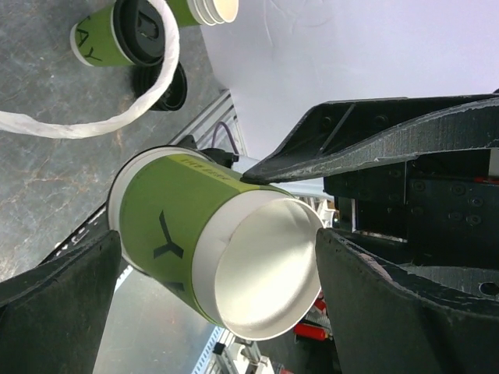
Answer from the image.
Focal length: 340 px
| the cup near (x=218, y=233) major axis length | 4.4 inches. |
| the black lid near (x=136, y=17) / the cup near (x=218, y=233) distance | 14.4 inches. |
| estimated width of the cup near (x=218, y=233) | 2.2 inches. |
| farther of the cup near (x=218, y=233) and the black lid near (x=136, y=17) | The black lid. |
